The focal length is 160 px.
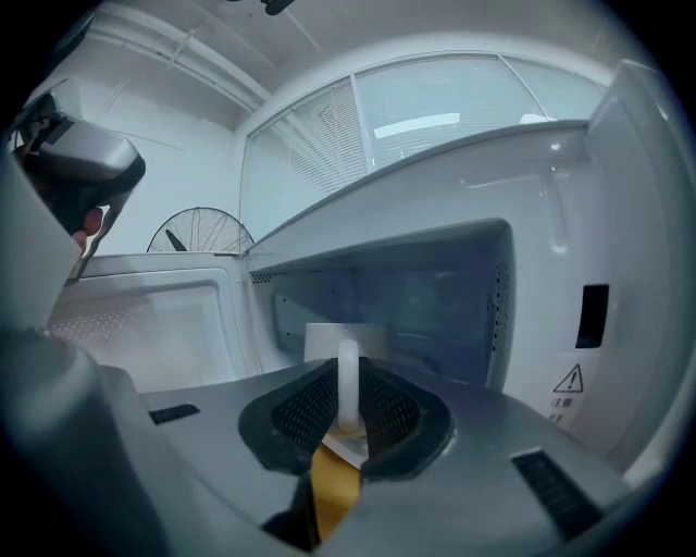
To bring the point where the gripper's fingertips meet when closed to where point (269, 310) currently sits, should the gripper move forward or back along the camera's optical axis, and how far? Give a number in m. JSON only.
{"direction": "forward", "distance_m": 0.150}

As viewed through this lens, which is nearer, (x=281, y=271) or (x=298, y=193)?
(x=281, y=271)

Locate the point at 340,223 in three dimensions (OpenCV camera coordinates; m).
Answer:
(-0.004, -0.031, 0.092)

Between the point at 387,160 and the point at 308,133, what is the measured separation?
0.62 metres

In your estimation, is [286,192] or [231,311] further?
[286,192]

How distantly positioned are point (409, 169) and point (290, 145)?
1288 mm

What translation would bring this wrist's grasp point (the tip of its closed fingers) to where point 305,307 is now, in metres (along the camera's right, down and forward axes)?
(-0.079, 0.006, 0.209)

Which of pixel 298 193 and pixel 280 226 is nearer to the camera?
pixel 280 226

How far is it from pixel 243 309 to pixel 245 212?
122.0cm

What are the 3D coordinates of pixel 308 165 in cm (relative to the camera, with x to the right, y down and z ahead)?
(-24.4, -67.6, 86.9)

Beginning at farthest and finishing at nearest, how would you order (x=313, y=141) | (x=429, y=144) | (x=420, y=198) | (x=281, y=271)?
(x=313, y=141) → (x=429, y=144) → (x=281, y=271) → (x=420, y=198)

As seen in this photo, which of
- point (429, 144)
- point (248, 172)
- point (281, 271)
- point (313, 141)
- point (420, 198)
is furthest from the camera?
point (248, 172)

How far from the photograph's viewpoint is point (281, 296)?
0.28m

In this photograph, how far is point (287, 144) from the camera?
928 millimetres

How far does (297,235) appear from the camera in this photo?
0.404 feet

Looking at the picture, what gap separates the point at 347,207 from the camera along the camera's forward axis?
3.40 inches

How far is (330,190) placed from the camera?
82.4 cm

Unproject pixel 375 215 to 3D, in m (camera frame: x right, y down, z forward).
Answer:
(0.013, -0.030, 0.076)

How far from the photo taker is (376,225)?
0.08m

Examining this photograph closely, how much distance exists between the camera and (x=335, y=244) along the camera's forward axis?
0.10 meters

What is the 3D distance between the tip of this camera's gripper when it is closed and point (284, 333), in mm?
207

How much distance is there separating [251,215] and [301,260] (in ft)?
4.03

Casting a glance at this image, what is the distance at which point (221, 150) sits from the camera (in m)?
1.09

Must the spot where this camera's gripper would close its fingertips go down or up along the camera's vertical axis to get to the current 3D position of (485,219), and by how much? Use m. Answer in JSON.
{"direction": "up", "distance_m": 0.074}

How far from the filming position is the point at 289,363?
0.28m

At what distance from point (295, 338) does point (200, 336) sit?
0.16 meters

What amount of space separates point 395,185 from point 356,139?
0.99 metres
